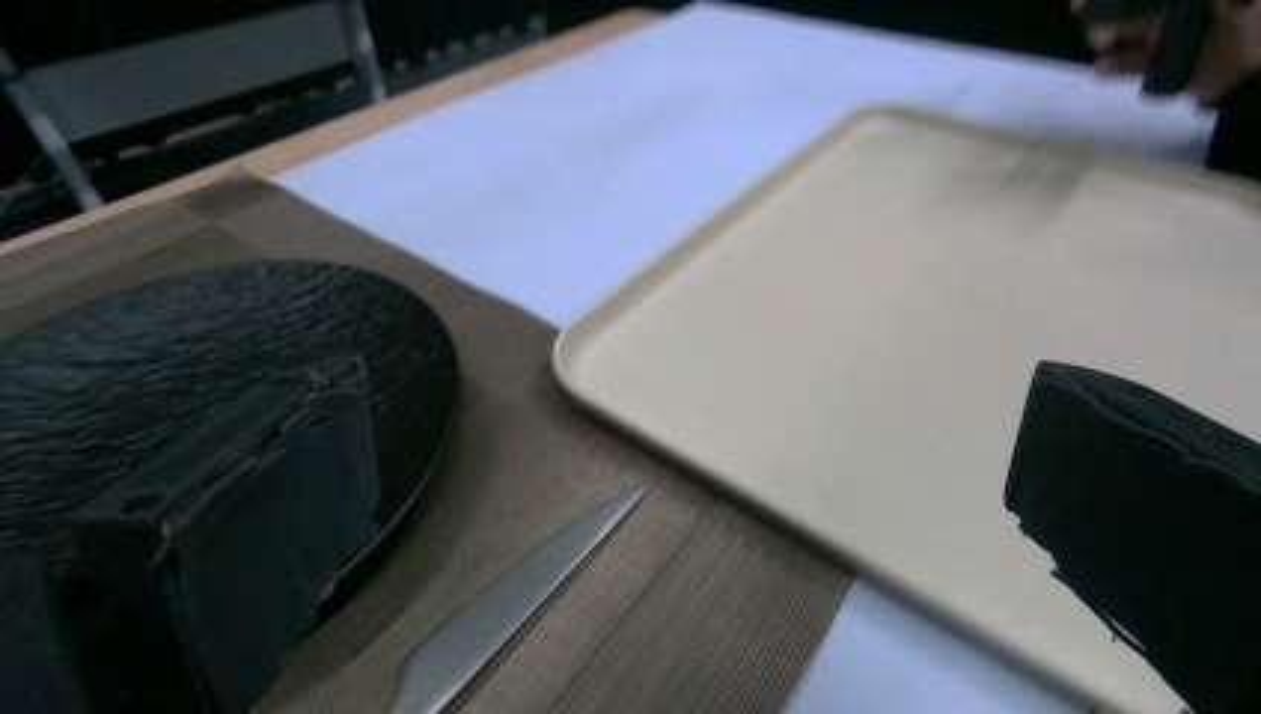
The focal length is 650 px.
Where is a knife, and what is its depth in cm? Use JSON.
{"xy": [465, 641], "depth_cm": 19.7}
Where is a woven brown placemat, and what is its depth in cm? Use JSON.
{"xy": [679, 629], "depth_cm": 19.9}
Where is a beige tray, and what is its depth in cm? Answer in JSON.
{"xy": [813, 355], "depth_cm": 29.0}
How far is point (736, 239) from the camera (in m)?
0.361
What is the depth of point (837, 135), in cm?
45.1
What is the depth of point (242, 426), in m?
0.066
